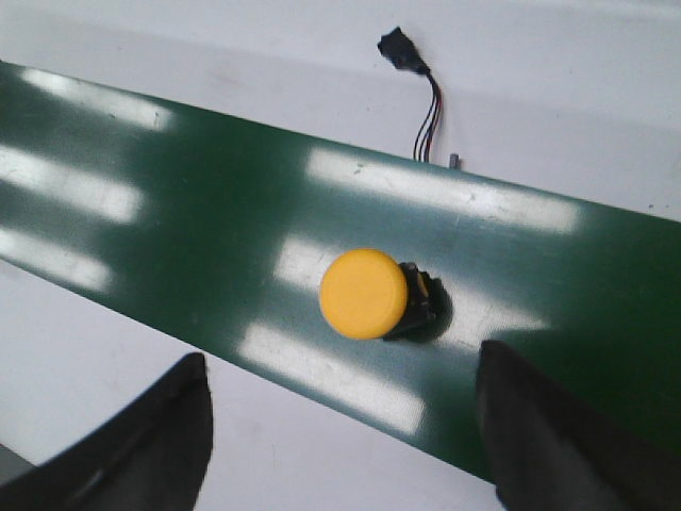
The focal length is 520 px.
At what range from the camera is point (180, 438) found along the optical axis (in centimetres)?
9.3

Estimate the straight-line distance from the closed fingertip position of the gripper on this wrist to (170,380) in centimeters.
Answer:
3.9

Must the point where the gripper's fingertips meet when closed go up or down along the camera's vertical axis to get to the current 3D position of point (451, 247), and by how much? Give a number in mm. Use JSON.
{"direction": "up", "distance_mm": 30}

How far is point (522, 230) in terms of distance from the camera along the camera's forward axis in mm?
267

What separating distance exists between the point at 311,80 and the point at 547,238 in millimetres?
227

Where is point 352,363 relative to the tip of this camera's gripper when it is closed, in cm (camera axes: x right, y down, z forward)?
(0.5, 3.3, 16.8)

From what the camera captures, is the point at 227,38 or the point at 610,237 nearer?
the point at 610,237

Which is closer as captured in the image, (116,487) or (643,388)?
(116,487)

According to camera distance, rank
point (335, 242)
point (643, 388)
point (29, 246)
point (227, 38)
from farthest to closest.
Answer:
point (227, 38)
point (29, 246)
point (335, 242)
point (643, 388)

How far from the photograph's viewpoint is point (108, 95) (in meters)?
0.38

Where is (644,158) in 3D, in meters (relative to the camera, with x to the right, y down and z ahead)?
(0.185, -0.051, 0.319)

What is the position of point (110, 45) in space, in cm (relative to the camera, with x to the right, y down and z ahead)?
(-20.8, -18.1, 48.4)

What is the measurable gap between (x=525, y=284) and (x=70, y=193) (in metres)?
0.31

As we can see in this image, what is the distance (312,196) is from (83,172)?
0.592ft

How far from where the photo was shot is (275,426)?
1.207 ft

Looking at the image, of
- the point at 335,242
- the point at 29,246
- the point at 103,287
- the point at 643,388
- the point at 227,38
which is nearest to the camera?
the point at 643,388

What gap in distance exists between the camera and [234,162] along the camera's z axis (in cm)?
33.3

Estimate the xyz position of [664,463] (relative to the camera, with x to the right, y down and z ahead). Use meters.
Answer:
(0.042, 0.028, 0.067)

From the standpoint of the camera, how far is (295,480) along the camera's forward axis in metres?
0.36

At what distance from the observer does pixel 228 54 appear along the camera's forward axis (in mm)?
437

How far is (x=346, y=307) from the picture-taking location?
0.21m

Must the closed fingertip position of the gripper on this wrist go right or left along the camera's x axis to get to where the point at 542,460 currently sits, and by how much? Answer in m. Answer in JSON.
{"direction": "right", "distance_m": 0.029}

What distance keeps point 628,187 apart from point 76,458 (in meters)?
0.33

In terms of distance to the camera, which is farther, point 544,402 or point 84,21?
point 84,21

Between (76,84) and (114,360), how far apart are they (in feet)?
0.70

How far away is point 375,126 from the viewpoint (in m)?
0.38

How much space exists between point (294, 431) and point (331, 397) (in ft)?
0.31
